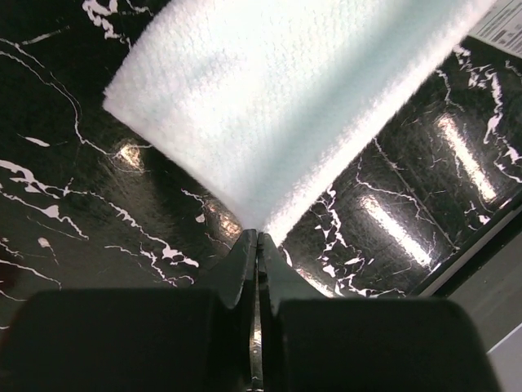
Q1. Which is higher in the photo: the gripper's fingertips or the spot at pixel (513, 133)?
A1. the spot at pixel (513, 133)

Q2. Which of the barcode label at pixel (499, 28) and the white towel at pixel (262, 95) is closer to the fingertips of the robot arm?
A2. the white towel

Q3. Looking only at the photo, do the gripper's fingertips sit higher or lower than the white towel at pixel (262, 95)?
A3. lower

